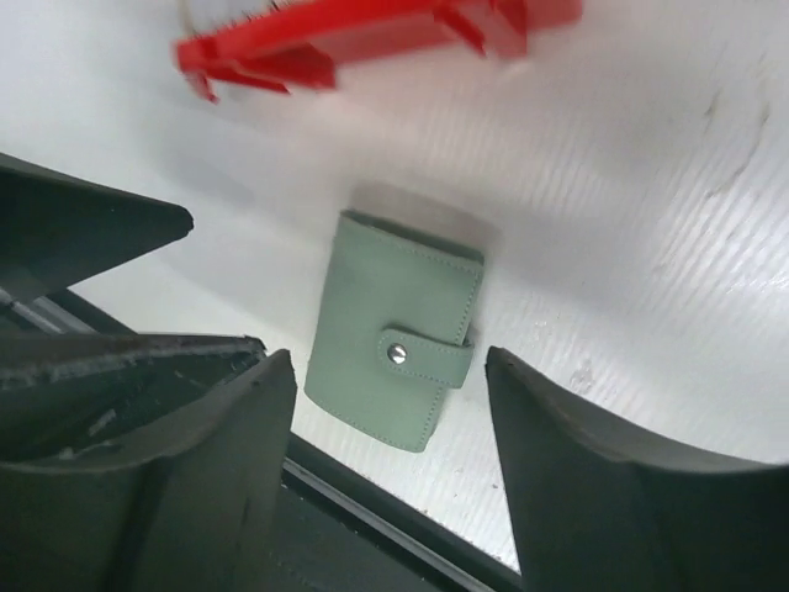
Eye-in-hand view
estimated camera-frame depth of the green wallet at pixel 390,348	23.9 cm
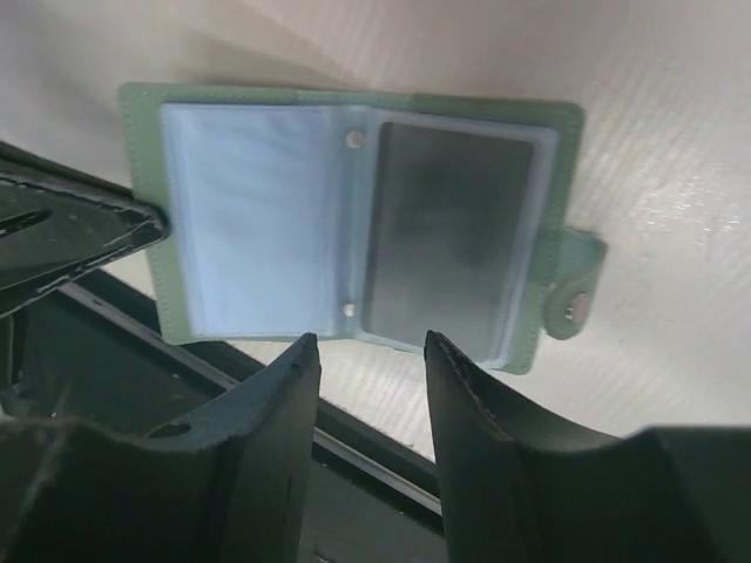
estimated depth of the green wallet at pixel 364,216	18.5 cm
